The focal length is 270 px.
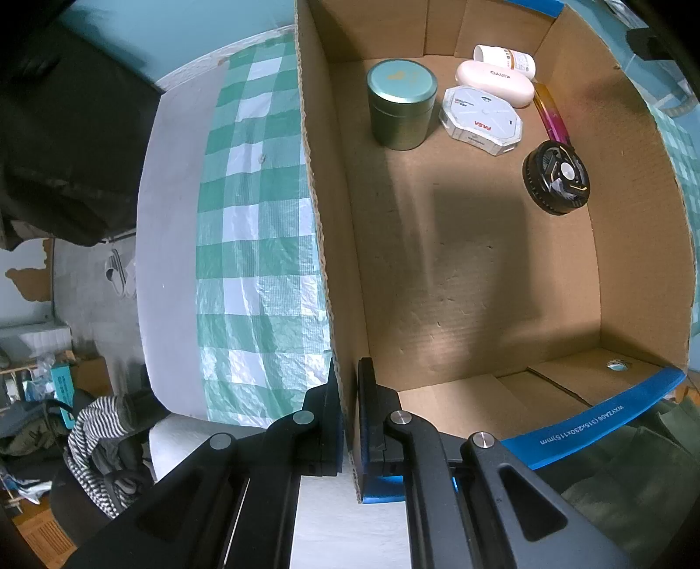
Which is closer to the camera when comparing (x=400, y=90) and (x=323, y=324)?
(x=400, y=90)

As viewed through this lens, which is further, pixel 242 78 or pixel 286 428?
pixel 242 78

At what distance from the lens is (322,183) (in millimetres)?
97

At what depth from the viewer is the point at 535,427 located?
109 millimetres

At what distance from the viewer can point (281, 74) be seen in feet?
0.646

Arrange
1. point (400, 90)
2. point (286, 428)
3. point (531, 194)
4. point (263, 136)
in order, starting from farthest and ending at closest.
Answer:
point (263, 136) > point (531, 194) > point (400, 90) > point (286, 428)

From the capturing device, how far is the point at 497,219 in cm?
18.1

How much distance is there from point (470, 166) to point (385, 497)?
0.722ft

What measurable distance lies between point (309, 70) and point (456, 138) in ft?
0.435

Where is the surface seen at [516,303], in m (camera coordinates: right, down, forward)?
(0.131, 0.008, 0.183)

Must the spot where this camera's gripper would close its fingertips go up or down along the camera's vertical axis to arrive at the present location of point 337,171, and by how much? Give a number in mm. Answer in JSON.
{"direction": "up", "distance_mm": 104}

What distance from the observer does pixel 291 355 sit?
205 millimetres

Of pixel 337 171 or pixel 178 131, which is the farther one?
pixel 178 131

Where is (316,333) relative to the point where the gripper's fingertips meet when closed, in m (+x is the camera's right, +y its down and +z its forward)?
(-0.024, -0.005, 0.071)

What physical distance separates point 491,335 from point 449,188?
0.382ft

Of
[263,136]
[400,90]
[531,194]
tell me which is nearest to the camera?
[400,90]

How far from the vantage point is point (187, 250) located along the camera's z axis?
0.215m

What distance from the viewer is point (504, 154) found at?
6.91 inches

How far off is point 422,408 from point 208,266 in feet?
0.670

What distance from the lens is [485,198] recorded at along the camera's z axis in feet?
0.593

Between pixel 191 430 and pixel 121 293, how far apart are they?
3.363 feet

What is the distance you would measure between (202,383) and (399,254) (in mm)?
210

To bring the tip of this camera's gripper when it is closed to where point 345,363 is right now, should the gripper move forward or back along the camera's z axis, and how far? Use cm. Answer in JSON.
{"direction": "back", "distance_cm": 3.5}

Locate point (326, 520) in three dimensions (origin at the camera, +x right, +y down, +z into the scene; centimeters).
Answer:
(-4.1, 39.9, 34.8)

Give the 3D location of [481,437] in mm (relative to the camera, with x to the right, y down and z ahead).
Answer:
(39, 42, 64)

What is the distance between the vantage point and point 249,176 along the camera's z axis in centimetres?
20.4

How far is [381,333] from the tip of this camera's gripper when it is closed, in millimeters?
65
